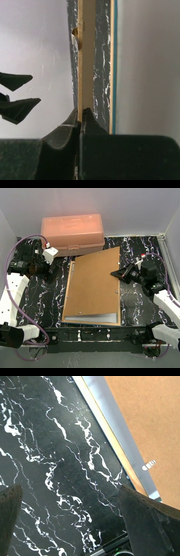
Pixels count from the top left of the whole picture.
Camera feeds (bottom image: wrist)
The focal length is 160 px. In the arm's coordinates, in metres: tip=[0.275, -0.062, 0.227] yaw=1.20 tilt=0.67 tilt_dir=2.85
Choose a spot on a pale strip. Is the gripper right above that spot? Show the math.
Pale strip: at (121, 432)
Where the gripper would land: (77, 455)
Offset right in the picture ~ 0.089 m
Offset up in the picture ~ 0.050 m
Picture right, in the arm's axes = (cos(yaw), sin(yaw)) = (cos(1.20), sin(1.20)) = (0.362, 0.932)
Picture up, in the arm's axes = (-sin(yaw), cos(yaw)) = (-0.932, 0.362)
Move = offset right * picture right + offset up * picture up = 0.089 * (0.362, 0.932) + 0.050 * (-0.932, 0.362) = (-0.014, 0.101) m
New position = tip + move = (0.275, -0.062) + (-0.014, 0.101) = (0.261, 0.039) m
Length of the move = sqrt((-0.014)**2 + 0.101**2) = 0.102 m
Lined up (within 0.02 m)? 0.102 >= 0.02, so no
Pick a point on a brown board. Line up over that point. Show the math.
Brown board: at (178, 432)
Where the gripper would land: (77, 455)
Offset right in the picture ~ 0.142 m
Offset up in the picture ~ 0.050 m
Picture right, in the arm's axes = (cos(yaw), sin(yaw)) = (cos(1.20), sin(1.20)) = (0.362, 0.932)
Picture up, in the arm's axes = (-sin(yaw), cos(yaw)) = (-0.932, 0.362)
Move = offset right * picture right + offset up * picture up = 0.142 * (0.362, 0.932) + 0.050 * (-0.932, 0.362) = (0.005, 0.150) m
New position = tip + move = (0.275, -0.062) + (0.005, 0.150) = (0.280, 0.088) m
Length of the move = sqrt(0.005**2 + 0.150**2) = 0.150 m
Lined up to begin with (within 0.02 m)? 0.150 >= 0.02, so no
